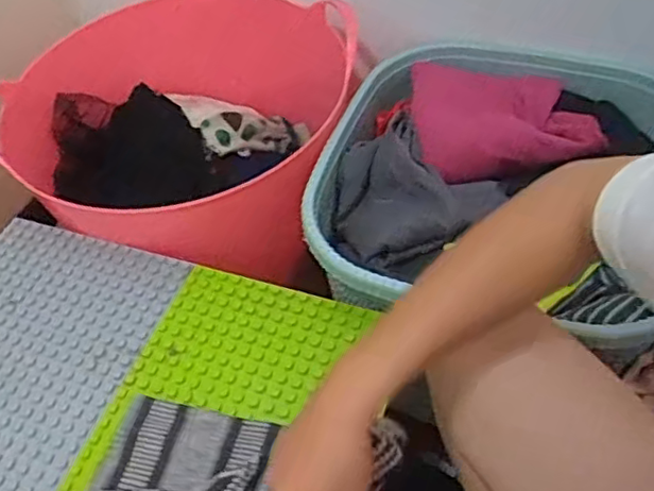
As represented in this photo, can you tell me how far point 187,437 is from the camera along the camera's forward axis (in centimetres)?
60.0

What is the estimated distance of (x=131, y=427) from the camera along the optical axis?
611 millimetres

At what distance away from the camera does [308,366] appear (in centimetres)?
65.1

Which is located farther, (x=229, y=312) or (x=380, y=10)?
(x=380, y=10)

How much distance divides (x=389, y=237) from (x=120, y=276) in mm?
298

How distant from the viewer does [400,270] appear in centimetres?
74.6

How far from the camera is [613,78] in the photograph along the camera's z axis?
0.791m

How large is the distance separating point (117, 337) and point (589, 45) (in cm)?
62.6

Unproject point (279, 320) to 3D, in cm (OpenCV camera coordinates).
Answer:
(-4.8, 7.6, 68.6)

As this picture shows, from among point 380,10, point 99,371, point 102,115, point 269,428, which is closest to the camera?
point 269,428

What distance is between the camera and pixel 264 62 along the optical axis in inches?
39.24

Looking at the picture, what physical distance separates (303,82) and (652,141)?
1.636 ft

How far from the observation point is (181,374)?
0.658 meters

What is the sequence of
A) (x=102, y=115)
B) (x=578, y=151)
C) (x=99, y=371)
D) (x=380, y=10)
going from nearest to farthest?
(x=99, y=371) < (x=578, y=151) < (x=380, y=10) < (x=102, y=115)

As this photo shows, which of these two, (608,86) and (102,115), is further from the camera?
(102,115)

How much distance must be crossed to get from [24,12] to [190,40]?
284mm

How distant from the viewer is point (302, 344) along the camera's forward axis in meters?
0.664

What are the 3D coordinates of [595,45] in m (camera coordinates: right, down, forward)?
(0.313, -0.234, 0.785)

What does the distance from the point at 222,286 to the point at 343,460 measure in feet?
1.084

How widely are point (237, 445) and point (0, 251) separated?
0.389 metres

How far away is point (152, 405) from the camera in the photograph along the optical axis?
622 mm

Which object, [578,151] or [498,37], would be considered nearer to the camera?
[578,151]

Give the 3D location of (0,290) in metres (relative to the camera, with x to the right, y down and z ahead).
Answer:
(-0.360, 0.050, 0.742)
